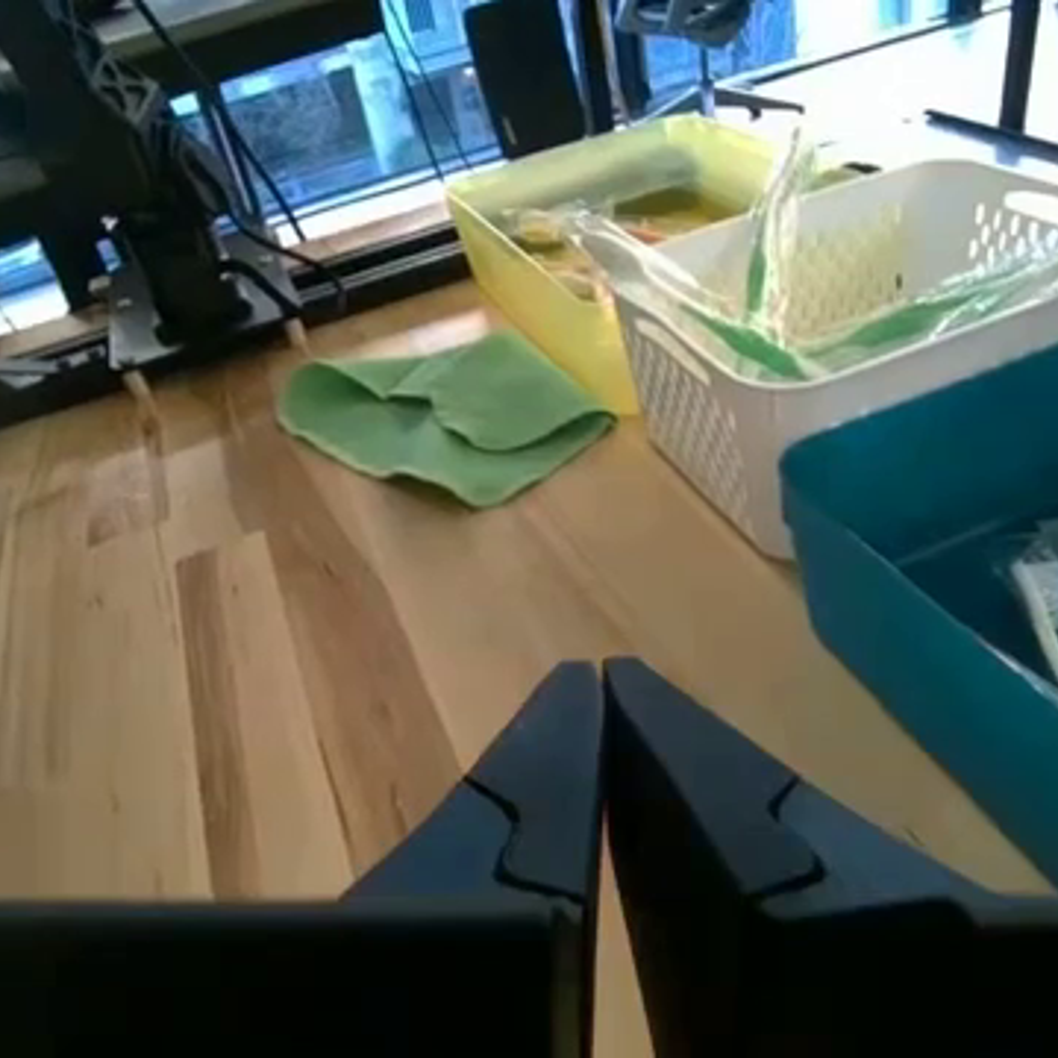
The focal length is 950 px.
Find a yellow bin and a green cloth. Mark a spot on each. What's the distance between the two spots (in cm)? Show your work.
Yellow bin: pixel (695, 148), depth ≈ 67.8 cm
Green cloth: pixel (465, 421), depth ≈ 49.1 cm
Difference in the image plane ≈ 26.5 cm
Depth difference = 67.8 - 49.1 = 18.7 cm
Total distance = sqrt(difference in the image plane^2 + depth difference^2) = sqrt(26.5^2 + 18.7^2) = 32.4 cm
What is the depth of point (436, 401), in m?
0.51
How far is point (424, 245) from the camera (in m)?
0.70
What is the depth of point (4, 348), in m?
0.71
